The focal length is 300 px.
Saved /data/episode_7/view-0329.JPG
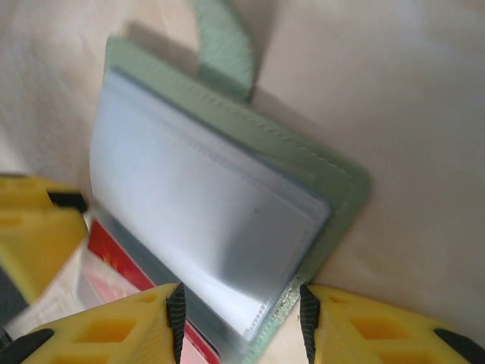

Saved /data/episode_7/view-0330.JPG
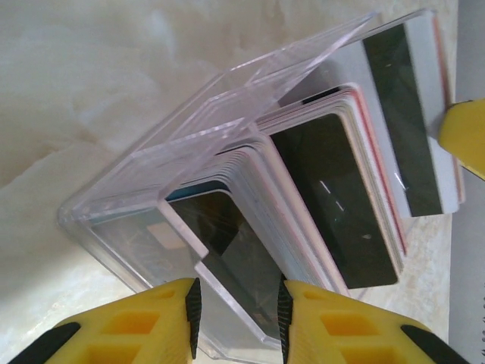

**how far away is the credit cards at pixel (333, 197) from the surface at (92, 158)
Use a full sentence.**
Between the surface at (92, 158) and the credit cards at pixel (333, 197), the distance is 8.5 cm.

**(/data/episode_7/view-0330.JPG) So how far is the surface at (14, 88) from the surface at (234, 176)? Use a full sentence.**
The estimated distance from the surface at (234, 176) to the surface at (14, 88) is 7.4 cm.

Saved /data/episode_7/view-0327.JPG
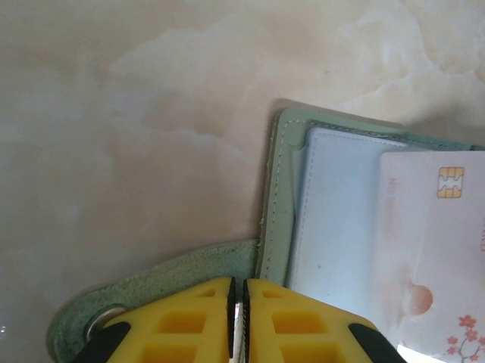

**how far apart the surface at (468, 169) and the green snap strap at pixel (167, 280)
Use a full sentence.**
The segment joining the surface at (468, 169) and the green snap strap at pixel (167, 280) has a length of 10.6 cm.

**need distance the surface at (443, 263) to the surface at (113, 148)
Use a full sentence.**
Measured in 3D, the distance from the surface at (443, 263) to the surface at (113, 148) is 11.5 cm.

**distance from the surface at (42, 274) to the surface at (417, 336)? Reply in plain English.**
Straight-line distance, the surface at (42, 274) to the surface at (417, 336): 12.5 cm.

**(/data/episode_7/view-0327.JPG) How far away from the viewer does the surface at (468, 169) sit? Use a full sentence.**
Seen from the camera, the surface at (468, 169) lies at a depth of 10.1 cm.

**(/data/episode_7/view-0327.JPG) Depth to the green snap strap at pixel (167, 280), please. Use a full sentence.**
The green snap strap at pixel (167, 280) lies at roughly 8.6 cm from the camera.

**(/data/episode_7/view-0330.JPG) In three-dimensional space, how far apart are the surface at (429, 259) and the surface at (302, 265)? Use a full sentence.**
The surface at (429, 259) and the surface at (302, 265) sit about 36.7 cm from each other.

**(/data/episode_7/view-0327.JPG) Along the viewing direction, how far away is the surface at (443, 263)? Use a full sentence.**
The surface at (443, 263) appears at a camera distance of 10.4 cm.

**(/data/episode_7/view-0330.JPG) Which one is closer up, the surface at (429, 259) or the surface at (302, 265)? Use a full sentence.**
Comparing the surface at (429, 259) with the surface at (302, 265), the nearer to the camera is the surface at (302, 265).

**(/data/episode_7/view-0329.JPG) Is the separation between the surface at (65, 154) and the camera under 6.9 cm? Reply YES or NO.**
NO

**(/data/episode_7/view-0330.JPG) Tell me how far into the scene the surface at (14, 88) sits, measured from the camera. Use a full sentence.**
Measured from the camera, the surface at (14, 88) is 8.9 cm away.

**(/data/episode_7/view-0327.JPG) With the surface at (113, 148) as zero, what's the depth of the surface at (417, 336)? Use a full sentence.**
Relative to the camera, the surface at (417, 336) is deeper than the surface at (113, 148) by 3.4 cm.

